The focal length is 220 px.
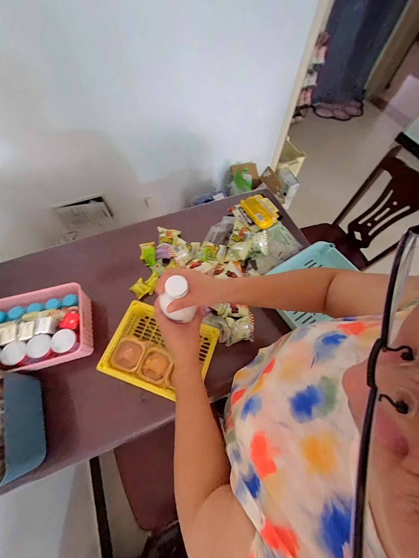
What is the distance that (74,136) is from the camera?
1.16 m

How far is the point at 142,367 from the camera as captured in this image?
643 millimetres

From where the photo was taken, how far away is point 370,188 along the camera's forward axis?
1085mm

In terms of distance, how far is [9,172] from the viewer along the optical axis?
1112mm

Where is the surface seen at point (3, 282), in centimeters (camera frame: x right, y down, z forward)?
(-80.5, 1.5, 86.4)

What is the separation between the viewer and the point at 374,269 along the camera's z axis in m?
1.18

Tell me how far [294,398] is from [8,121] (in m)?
1.55

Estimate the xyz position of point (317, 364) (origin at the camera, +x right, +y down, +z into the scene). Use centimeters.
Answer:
(14.4, 11.3, 29.4)

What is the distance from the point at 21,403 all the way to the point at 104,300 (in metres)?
0.54

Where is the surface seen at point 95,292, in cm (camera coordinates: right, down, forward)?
(-55.5, 6.7, 107.3)

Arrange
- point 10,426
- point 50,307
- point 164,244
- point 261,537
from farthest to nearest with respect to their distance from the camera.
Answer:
1. point 164,244
2. point 50,307
3. point 10,426
4. point 261,537

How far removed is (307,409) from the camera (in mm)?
262

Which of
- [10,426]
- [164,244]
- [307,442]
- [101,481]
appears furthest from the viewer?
[101,481]

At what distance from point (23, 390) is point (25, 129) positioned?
118.1 cm

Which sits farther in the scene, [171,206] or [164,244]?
[171,206]

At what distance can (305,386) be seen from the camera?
0.946 feet

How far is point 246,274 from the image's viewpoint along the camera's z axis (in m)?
0.82

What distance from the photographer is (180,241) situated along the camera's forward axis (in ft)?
2.92

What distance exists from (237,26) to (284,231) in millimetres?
686

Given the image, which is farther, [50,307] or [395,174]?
[395,174]

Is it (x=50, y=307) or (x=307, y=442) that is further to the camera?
(x=50, y=307)

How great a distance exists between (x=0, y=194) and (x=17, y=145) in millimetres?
264

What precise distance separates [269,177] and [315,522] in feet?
5.32
